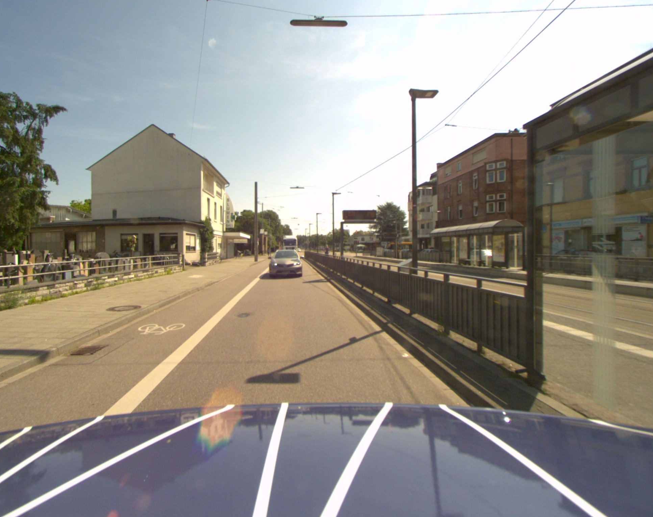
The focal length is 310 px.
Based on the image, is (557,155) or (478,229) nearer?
(557,155)

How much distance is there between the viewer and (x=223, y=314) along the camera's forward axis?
7.55 metres

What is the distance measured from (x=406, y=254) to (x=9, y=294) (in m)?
35.6

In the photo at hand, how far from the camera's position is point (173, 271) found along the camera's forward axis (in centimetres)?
1620

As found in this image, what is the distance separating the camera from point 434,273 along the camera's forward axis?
21.5 meters

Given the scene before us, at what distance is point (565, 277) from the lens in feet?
53.4

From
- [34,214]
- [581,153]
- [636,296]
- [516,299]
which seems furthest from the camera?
[636,296]

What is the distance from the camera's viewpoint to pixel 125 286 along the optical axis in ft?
37.1

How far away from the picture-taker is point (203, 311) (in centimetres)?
798

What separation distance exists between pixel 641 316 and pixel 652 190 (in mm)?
20007

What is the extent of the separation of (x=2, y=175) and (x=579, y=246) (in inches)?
1462

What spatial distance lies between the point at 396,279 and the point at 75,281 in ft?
34.9

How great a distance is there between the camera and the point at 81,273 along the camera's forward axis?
351 inches

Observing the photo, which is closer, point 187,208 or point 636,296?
point 636,296

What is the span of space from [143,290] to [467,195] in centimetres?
4252

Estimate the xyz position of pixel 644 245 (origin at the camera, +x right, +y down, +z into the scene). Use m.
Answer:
(20.55, -0.88, 23.46)

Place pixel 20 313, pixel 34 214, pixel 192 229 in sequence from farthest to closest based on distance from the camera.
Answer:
pixel 192 229
pixel 34 214
pixel 20 313

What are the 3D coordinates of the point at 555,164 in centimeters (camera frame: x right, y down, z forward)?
(208, -88, 317)

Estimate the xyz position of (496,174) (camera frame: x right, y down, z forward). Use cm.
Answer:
(1878, -959, 3781)

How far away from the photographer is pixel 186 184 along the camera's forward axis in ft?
92.6

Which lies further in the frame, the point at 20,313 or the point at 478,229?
the point at 478,229

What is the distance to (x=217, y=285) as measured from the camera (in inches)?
541

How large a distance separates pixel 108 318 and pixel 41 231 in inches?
1031
